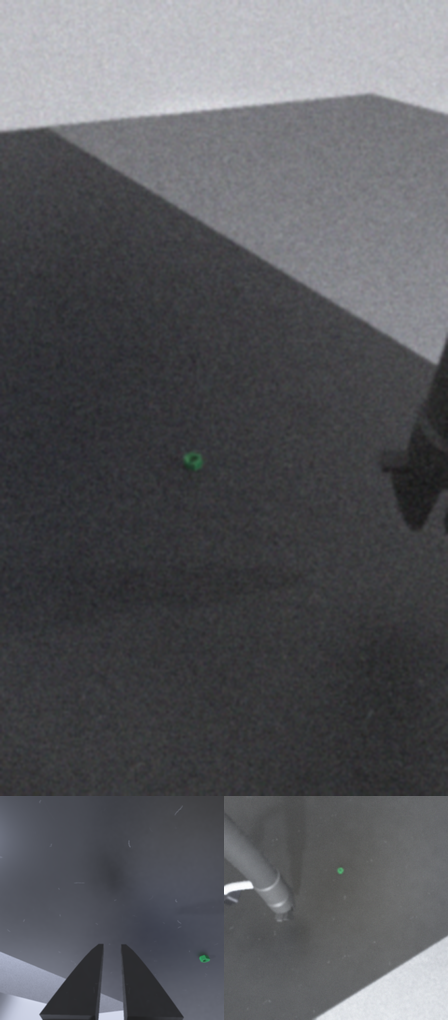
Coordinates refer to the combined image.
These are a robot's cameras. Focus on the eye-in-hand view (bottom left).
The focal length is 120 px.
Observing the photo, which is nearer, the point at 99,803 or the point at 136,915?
the point at 99,803

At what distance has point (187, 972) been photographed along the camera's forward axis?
0.872 ft

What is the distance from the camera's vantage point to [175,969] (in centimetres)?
25.7

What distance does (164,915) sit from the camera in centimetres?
15.5

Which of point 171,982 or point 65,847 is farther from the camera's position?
point 171,982

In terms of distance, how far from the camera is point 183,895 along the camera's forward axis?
13.5cm

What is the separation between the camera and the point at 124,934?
0.183 metres

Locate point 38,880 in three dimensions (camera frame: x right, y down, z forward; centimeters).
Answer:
(-7.4, -2.8, 12.6)

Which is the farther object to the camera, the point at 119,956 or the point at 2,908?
the point at 119,956

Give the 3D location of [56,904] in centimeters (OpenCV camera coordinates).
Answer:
(-6.6, -0.4, 14.7)

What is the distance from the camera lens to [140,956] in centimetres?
22.4

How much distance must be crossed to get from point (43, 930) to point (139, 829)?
0.173 metres

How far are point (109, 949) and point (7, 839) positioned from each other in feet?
0.612

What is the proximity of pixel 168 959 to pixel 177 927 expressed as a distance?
8.9 cm

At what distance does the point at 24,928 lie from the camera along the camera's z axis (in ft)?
0.583

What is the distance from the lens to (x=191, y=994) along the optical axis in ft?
1.195

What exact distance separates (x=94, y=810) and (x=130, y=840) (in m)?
0.033
